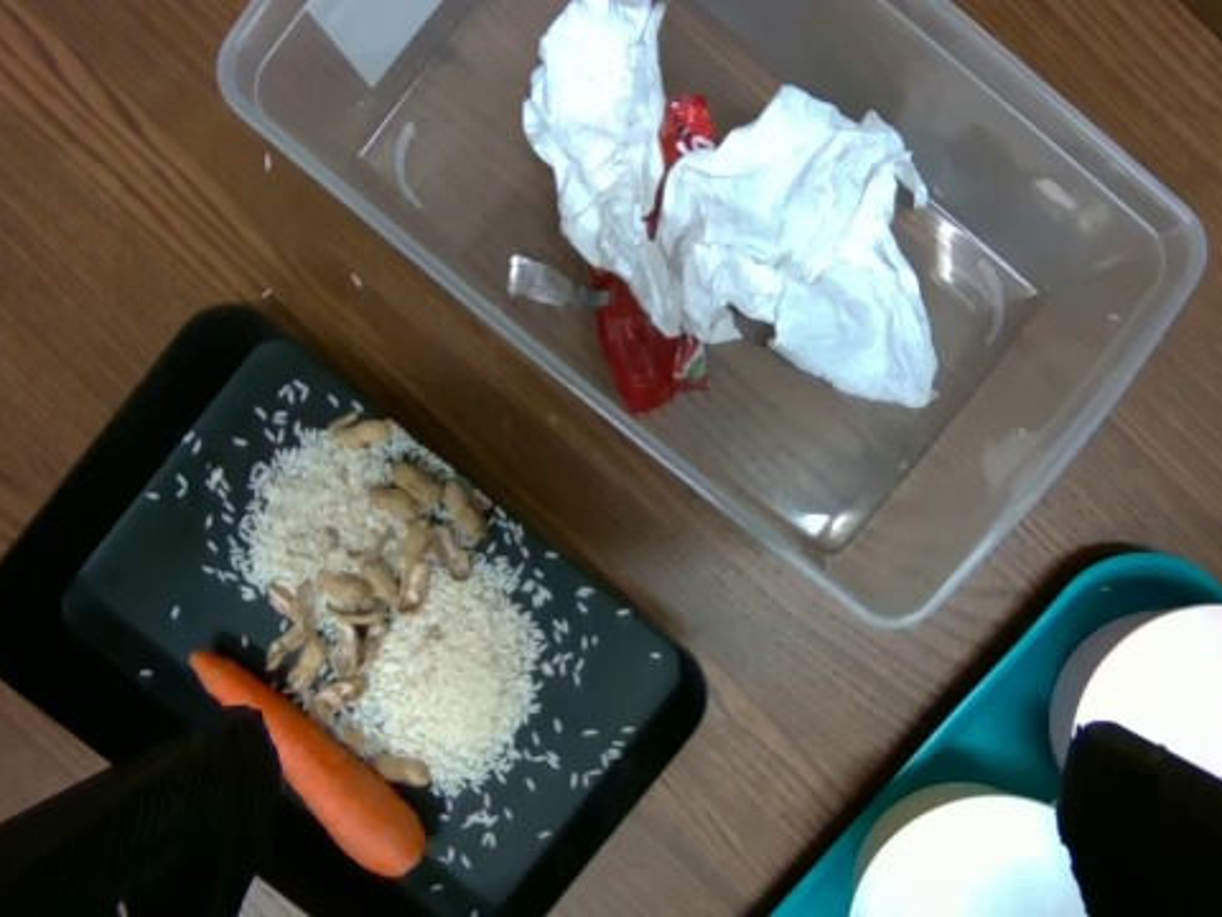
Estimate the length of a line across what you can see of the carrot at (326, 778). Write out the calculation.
Real span ≈ 13.2 cm
Edges: (201, 653), (412, 864)
Span in the image = √((412 - 201)² + (864 - 653)²) = 298 px
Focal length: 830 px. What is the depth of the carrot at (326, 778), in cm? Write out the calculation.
Distance = focal length · real span / span in the image = 830 · 13.2 / 298 = 36.8 cm
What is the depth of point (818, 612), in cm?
38.6
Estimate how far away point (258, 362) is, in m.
0.375
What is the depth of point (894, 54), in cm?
31.6
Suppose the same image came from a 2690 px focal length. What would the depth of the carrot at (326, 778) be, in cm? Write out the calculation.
Distance = focal length · real span / span in the image = 2690 · 13.2 / 298 = 119.2 cm
